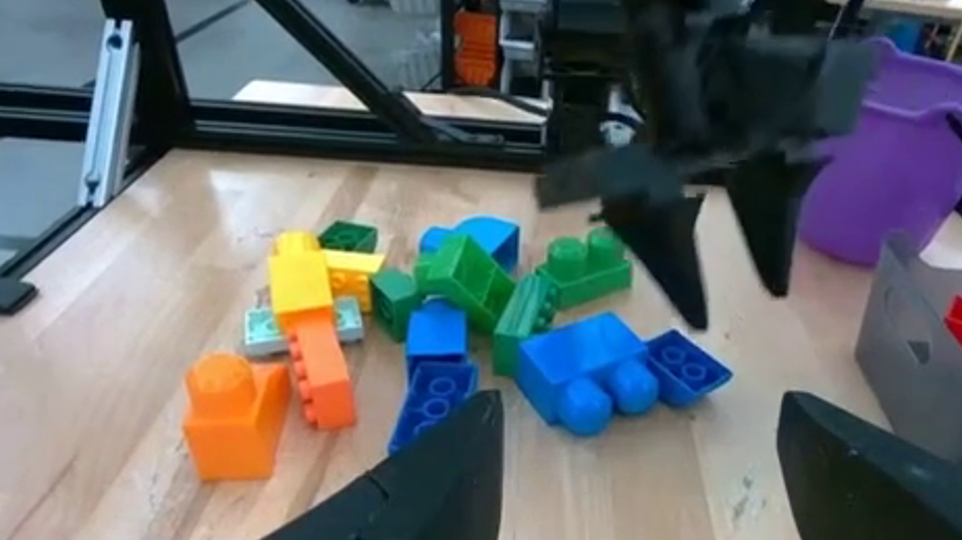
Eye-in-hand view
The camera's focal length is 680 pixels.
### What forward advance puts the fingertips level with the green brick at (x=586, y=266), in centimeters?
32.7

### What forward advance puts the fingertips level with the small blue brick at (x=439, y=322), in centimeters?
24.9

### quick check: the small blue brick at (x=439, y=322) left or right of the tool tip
left

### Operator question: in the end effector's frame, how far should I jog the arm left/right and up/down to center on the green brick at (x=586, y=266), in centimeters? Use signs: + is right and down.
-0.9, 7.6

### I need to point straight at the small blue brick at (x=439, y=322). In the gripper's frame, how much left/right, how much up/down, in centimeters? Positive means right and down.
-9.0, 8.4

